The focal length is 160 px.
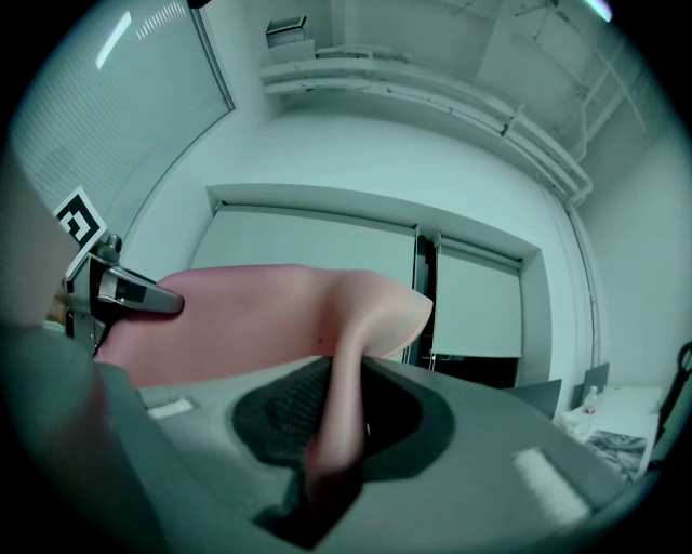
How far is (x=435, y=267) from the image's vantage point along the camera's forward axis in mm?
828

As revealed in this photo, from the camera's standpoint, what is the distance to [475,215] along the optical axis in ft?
2.31

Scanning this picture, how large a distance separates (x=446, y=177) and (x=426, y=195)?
0.26m

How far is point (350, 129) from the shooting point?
0.97 meters

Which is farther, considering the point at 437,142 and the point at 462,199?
the point at 437,142

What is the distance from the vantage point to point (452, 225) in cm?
76.6

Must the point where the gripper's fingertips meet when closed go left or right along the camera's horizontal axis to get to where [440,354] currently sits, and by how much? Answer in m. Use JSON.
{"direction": "right", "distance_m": 0.459}

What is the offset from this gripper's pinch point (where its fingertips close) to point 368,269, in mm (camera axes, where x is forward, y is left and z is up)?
(659, -108, 79)

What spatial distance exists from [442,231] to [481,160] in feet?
2.91

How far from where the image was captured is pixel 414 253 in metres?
0.79

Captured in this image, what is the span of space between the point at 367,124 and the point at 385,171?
64.6 cm

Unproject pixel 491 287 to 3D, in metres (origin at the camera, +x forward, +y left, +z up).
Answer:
(0.788, -0.865, -0.070)

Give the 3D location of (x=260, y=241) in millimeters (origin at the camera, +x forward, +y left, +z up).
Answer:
(822, 475, 184)

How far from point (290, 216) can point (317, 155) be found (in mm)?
415

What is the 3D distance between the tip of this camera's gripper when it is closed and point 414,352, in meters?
0.73

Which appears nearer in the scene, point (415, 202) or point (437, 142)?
point (415, 202)

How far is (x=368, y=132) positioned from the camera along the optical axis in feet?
3.14

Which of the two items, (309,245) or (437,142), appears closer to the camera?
(309,245)

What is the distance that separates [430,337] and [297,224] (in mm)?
897

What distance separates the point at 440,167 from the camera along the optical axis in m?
0.84

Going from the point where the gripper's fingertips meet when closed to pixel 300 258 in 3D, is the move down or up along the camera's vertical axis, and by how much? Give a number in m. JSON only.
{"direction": "up", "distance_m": 0.140}

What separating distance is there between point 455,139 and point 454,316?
1.50m

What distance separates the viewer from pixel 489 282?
796 millimetres

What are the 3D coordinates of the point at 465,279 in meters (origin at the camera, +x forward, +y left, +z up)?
(0.803, -0.669, -0.023)

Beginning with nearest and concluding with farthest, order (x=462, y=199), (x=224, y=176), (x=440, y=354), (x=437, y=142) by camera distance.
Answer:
(x=440, y=354) < (x=462, y=199) < (x=224, y=176) < (x=437, y=142)

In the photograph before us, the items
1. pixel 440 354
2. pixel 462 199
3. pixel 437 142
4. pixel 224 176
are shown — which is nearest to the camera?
pixel 440 354

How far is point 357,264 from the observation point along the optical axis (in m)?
0.77
